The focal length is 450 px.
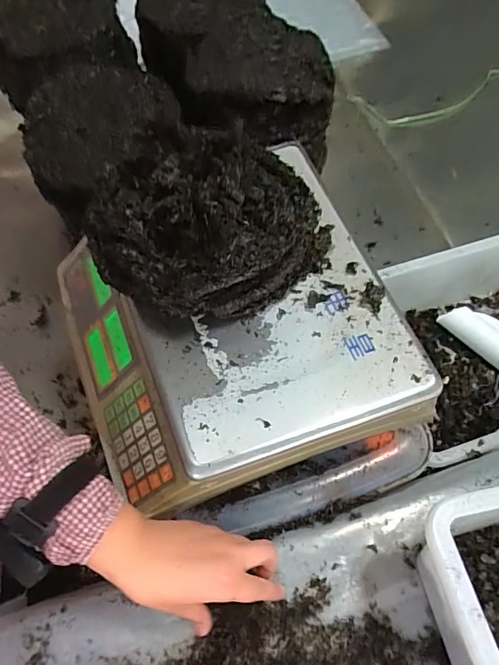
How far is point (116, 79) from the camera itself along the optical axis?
69.7 centimetres

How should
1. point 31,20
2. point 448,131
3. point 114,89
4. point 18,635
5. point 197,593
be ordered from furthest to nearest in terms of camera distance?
point 448,131, point 31,20, point 114,89, point 18,635, point 197,593

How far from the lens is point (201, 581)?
31.8cm

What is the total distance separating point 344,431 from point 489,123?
3.090ft

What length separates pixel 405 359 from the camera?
407 mm

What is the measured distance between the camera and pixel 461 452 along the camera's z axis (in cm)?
52.5

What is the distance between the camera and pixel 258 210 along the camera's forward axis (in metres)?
0.436

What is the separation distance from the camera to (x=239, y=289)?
40.1cm

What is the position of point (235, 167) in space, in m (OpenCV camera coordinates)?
(-0.015, -0.136, 0.435)

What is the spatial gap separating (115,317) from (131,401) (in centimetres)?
9.6

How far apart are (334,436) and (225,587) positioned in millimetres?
159

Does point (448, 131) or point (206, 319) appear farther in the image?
point (448, 131)

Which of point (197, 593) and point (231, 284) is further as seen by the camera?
point (231, 284)

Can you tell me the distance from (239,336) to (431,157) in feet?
2.835

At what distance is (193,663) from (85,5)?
0.889 meters

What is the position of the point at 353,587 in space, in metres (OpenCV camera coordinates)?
(0.099, 0.246, 0.390)

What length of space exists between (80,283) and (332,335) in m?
0.296

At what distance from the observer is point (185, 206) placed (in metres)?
0.402

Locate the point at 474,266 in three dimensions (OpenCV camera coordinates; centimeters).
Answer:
(34.4, -8.7, 74.9)

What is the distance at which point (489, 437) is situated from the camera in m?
0.542

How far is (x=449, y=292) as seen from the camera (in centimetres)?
76.3

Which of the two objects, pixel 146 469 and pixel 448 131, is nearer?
pixel 146 469

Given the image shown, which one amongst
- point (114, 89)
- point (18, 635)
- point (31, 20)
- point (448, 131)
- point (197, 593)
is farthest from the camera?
point (448, 131)
